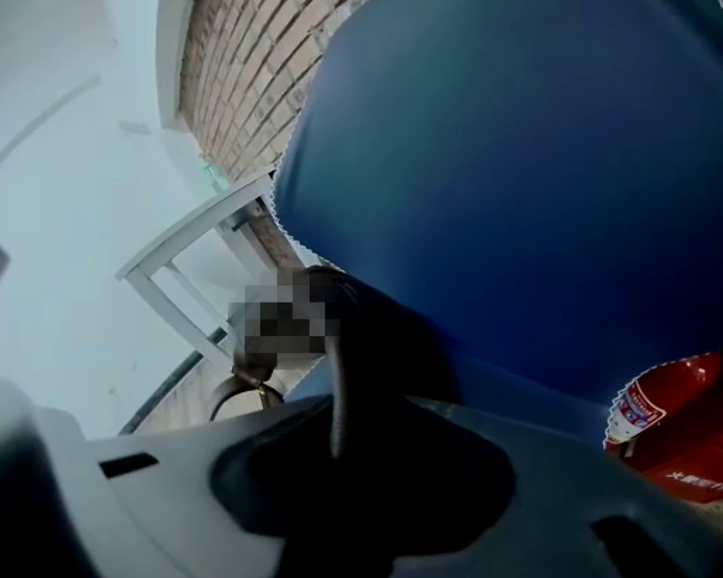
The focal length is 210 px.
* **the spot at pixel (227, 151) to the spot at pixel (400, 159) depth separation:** 638 mm
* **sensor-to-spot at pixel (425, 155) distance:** 135 mm
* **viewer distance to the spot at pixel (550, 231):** 107 mm
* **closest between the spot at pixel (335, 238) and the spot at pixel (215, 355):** the spot at pixel (335, 238)
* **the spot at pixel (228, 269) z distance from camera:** 1116 mm
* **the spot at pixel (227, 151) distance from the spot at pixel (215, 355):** 893 mm
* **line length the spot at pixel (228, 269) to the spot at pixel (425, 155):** 1278 mm
